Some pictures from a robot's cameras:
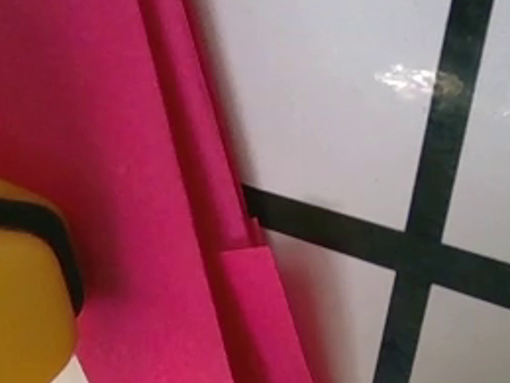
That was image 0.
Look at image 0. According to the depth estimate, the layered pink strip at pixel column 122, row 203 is 9.5 centimetres from the camera.
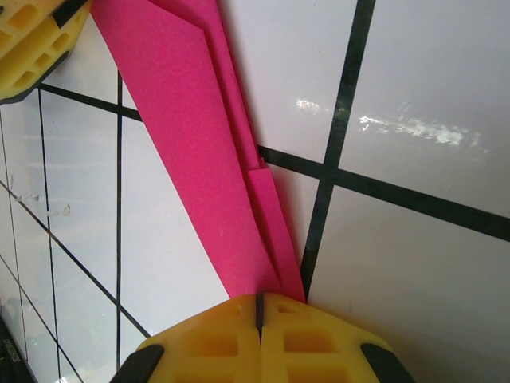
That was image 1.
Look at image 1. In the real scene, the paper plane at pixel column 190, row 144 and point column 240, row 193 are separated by 2.5 centimetres, point to point.
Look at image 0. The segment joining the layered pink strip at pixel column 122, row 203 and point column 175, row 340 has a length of 1.8 centimetres.
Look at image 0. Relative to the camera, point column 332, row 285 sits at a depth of 8.1 centimetres.
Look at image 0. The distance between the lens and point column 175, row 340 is 9.2 centimetres.
